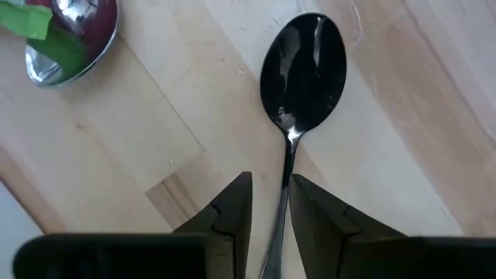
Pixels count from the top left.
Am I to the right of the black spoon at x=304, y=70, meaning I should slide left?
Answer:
no
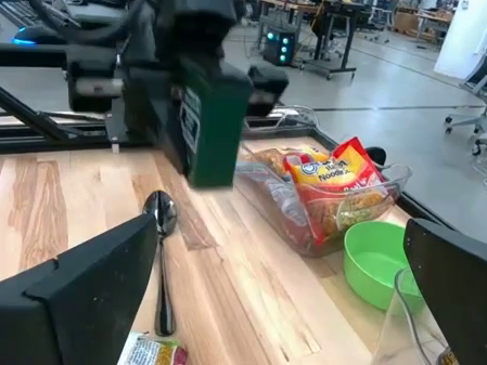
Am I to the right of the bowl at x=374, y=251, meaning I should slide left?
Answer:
no
